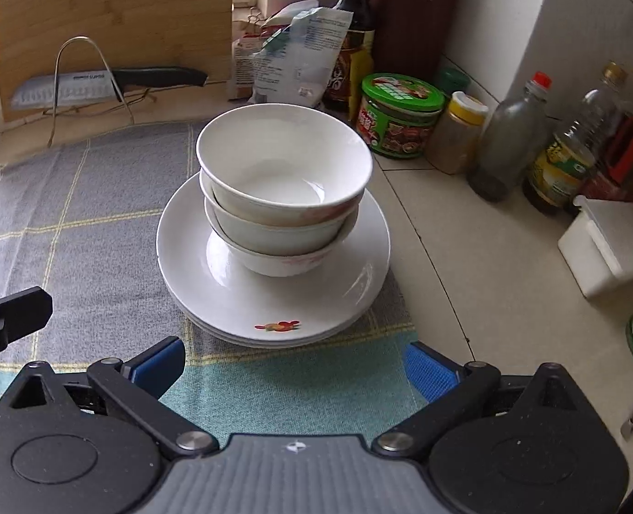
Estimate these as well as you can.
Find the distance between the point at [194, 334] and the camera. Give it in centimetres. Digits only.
24.1

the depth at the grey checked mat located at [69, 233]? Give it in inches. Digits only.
10.9

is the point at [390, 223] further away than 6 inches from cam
Yes.

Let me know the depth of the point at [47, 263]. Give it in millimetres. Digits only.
252

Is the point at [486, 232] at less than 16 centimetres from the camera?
No.

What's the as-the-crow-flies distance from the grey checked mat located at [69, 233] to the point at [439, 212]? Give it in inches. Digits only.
15.4

